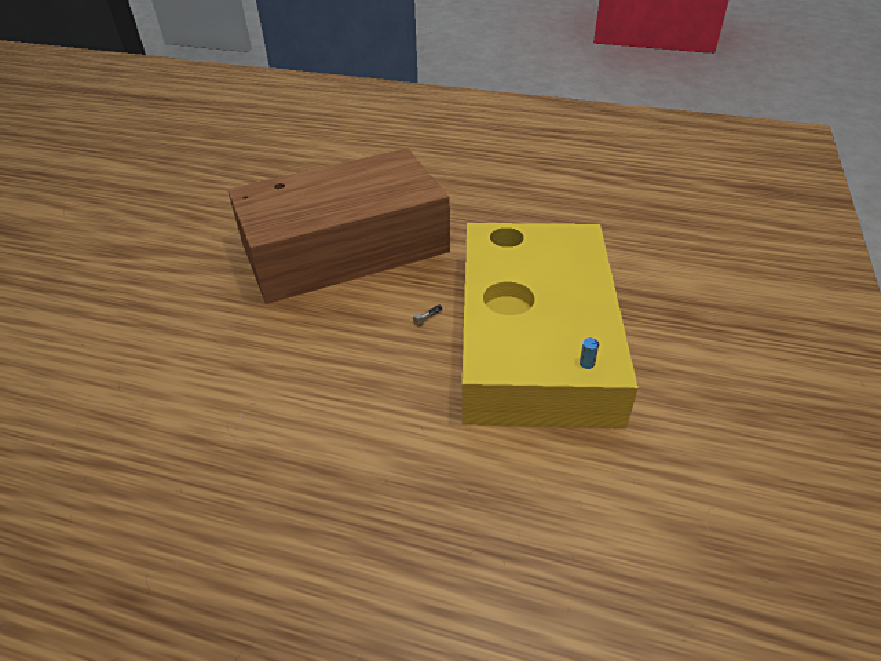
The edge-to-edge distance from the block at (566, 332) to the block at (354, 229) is 18 millimetres.
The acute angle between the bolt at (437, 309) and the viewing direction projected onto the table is 50°.
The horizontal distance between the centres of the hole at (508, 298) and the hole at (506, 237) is 67 millimetres.
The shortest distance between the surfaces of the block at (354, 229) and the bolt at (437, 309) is 59 millimetres.
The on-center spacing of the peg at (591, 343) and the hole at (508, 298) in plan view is 71 millimetres.
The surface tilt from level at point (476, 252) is 0°.
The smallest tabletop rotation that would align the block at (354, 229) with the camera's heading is 67°.
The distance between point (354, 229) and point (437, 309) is 83 millimetres.
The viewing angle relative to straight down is 47°.
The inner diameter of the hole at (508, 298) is 33 millimetres.
